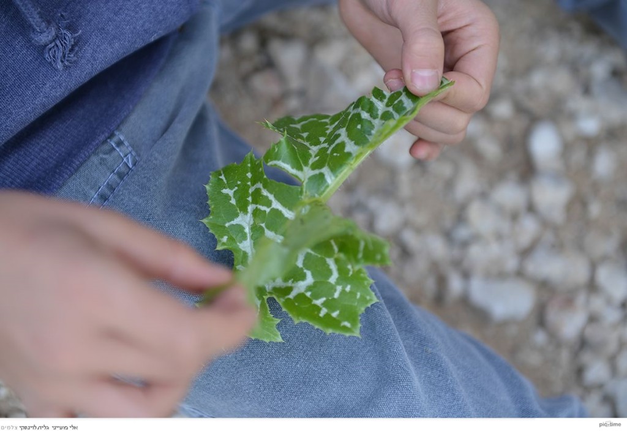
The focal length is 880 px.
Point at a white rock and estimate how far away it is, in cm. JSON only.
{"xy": [502, 297], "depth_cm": 64.1}
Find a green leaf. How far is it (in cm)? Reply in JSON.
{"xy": [303, 217], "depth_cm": 36.7}
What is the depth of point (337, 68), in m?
0.693
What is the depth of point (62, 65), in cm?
43.1
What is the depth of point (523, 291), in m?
0.643
